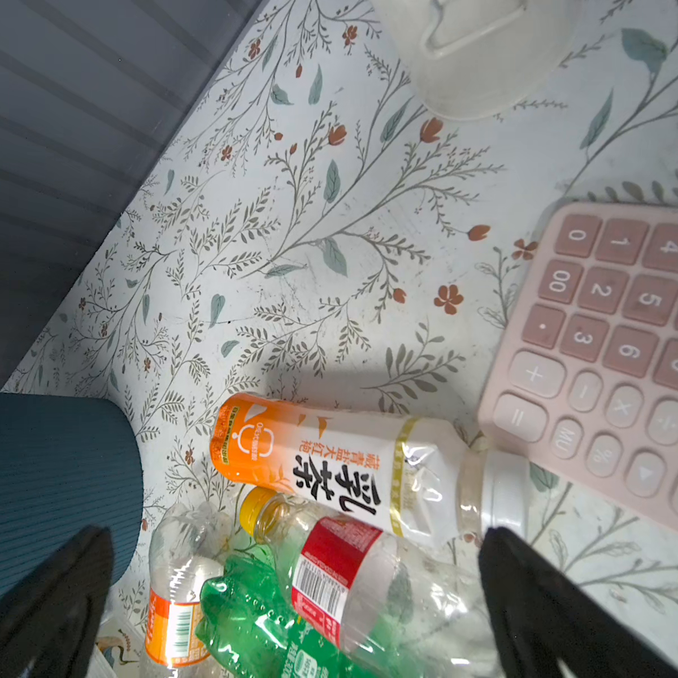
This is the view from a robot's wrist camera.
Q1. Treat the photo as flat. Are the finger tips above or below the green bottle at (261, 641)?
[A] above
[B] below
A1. A

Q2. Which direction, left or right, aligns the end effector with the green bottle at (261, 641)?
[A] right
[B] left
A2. B

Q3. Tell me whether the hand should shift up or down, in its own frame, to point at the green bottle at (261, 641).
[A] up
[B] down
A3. B

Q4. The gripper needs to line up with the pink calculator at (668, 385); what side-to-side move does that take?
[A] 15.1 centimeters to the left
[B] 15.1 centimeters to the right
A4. B

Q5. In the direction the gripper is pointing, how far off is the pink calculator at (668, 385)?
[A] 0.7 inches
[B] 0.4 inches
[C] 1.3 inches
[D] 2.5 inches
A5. D

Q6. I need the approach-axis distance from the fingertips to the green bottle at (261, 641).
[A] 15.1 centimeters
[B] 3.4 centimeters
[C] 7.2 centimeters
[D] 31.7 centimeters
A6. C

